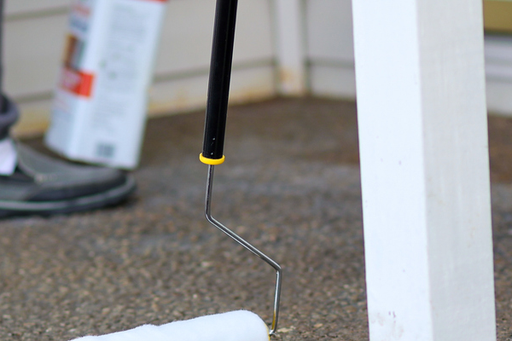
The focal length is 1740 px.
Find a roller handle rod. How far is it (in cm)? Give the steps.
Location: (249, 249)
Endpoints: (209, 165), (277, 328)
Span in pixels = sqrt((277 - 209)**2 + (328 - 165)**2) = 177 px
Actual span ~ 17.0 cm
Distance from the camera = focal length * actual span / span in pixels = 1740 * 17.0 / 177 = 167.1 cm
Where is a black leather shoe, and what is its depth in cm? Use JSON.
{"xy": [20, 189], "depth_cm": 255.0}
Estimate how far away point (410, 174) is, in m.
1.48
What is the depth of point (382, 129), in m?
1.49
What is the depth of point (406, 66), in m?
1.46
